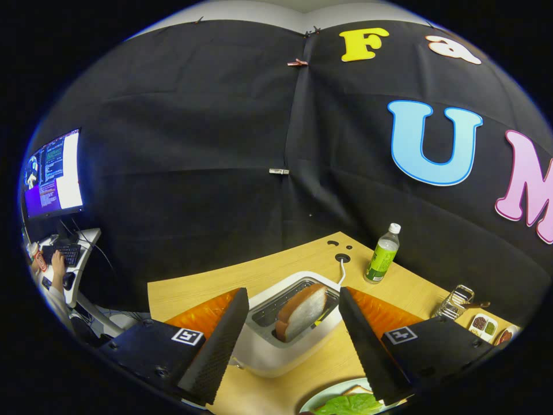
### What distance separates the white toaster @ (x=275, y=351) from the camera (centimeters)?
15.4 cm

### Find the depth of the point at (x=415, y=215). In centimeters, please.
49.0 cm

### Ranking the point at (x=172, y=135) and the green-labelled bottle @ (x=382, y=255) by distance from the camera, which comes out farther?
the point at (x=172, y=135)

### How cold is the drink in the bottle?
I can't tell from a photo how cold the drink is.

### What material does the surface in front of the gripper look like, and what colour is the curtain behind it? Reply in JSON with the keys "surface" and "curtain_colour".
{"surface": "light wood", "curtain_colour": "black"}

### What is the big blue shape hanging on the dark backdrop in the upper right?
It is a large cutout of the letter U.

